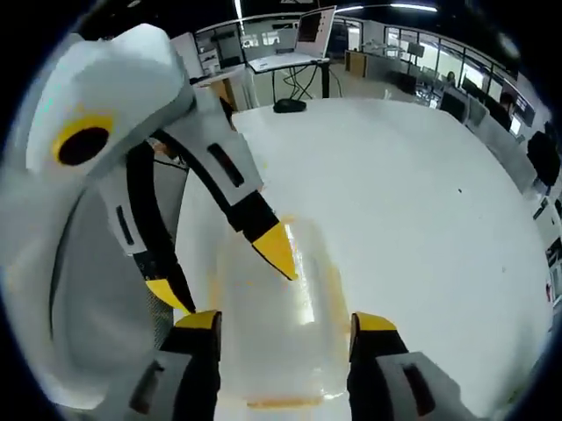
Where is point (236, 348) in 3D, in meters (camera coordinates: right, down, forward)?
(-0.055, 0.152, 0.182)

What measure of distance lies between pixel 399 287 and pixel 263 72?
666mm

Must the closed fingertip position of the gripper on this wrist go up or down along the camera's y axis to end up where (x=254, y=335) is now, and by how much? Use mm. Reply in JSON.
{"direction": "down", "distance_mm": 79}

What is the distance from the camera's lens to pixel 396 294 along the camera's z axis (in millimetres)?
196

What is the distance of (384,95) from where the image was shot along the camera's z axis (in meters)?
2.478

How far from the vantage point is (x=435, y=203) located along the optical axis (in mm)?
261

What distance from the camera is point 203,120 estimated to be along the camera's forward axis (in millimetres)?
75

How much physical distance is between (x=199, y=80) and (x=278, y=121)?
1.501 meters

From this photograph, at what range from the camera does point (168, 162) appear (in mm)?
339

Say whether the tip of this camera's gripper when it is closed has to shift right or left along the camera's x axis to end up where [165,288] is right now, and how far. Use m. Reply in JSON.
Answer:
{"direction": "left", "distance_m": 0.099}

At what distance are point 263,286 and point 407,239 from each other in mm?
220

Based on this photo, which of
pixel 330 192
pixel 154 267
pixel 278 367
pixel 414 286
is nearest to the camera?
pixel 154 267

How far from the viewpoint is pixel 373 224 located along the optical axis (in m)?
0.255

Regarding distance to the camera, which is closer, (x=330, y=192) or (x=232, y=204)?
(x=232, y=204)

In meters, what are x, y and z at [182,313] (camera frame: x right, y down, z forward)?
(-0.140, 0.126, 0.210)

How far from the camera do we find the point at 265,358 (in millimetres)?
174

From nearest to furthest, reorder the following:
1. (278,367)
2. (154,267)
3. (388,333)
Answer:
(388,333) < (154,267) < (278,367)

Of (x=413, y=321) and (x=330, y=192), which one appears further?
(x=330, y=192)

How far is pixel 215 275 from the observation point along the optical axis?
0.781ft

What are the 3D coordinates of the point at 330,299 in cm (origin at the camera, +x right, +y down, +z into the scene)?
(5.9, 9.2, 20.6)

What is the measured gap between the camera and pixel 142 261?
0.103 meters

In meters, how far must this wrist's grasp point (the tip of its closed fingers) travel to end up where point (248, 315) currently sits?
0.110

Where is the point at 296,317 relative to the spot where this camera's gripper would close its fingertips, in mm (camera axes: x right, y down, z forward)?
(6, 56, 72)

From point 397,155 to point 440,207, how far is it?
153mm

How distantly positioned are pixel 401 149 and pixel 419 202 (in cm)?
16.7

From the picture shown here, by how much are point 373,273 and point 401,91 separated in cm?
478.6

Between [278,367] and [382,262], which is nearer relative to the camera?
[278,367]
